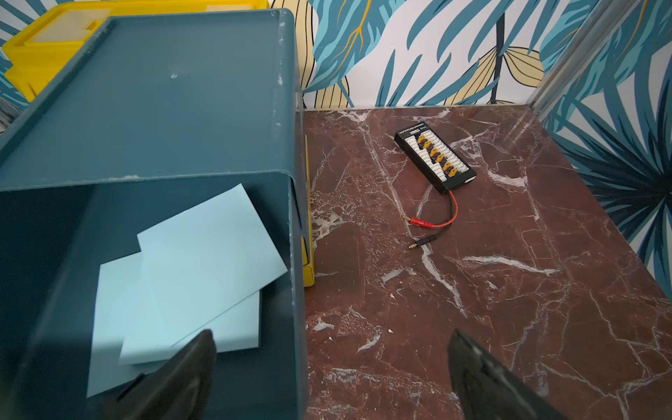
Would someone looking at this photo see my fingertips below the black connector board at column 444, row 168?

yes

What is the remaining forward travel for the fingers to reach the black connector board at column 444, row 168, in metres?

0.331m

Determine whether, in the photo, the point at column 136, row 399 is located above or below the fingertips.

below

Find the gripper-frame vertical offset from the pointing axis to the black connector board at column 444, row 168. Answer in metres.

0.039m down

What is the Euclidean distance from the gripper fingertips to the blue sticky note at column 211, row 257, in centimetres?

11.6cm

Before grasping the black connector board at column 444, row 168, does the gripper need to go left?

no

